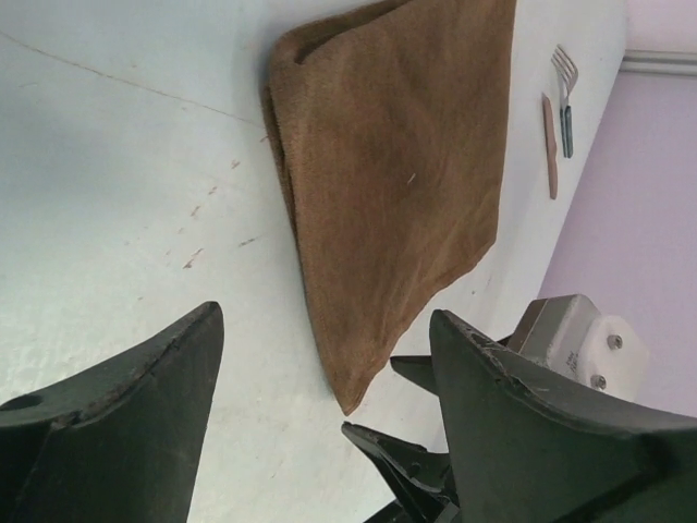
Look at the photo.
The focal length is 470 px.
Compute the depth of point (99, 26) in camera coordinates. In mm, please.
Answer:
138
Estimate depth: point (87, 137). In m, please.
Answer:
0.145
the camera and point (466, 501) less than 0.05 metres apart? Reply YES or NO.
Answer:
NO
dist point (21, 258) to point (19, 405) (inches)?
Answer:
3.4
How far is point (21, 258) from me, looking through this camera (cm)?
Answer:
14.0
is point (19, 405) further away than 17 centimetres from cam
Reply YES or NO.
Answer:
NO
